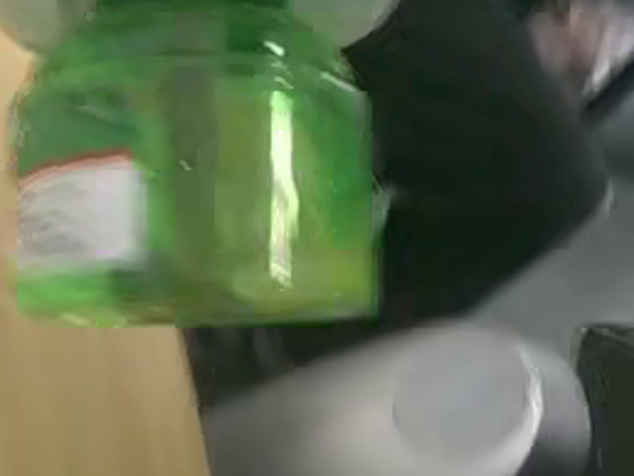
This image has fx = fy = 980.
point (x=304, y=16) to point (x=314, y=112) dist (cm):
1.5
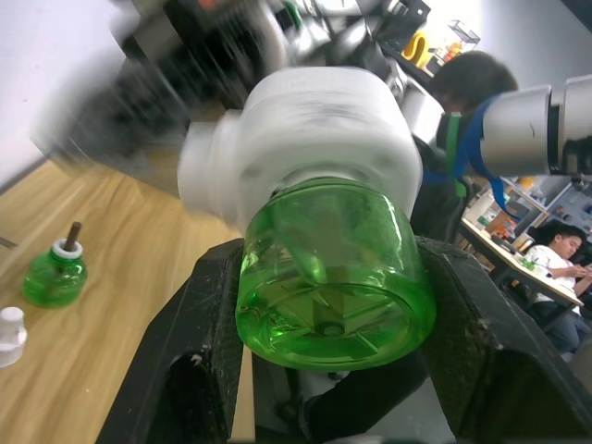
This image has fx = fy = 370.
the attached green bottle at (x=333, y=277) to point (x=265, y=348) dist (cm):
2.7
